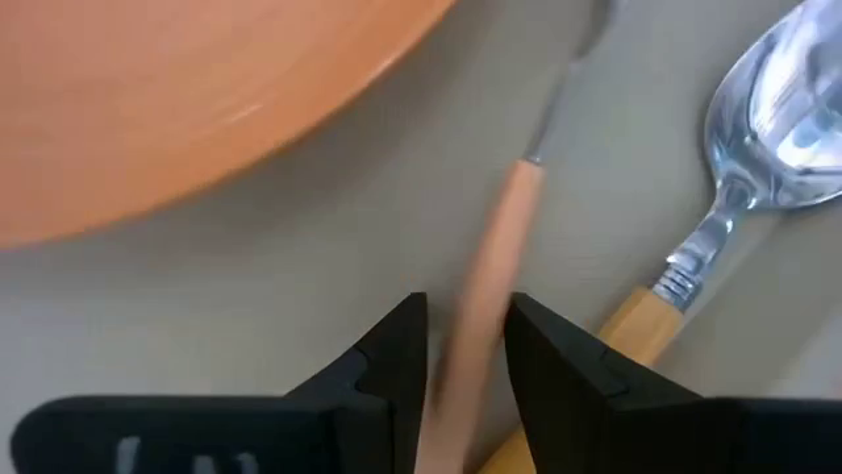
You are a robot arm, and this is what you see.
Swinging the camera to the right, is the spoon at [776, 107] lost from view earlier or later than the middle of the current shot?
later
Which direction, left or right, do you sweep the spoon at [776, 107] to get it farther from the gripper, as the camera sees it?
right
Reading the picture upward from its lower edge, which comes last, the fork at [507, 225] or the spoon at [776, 107]?
the spoon
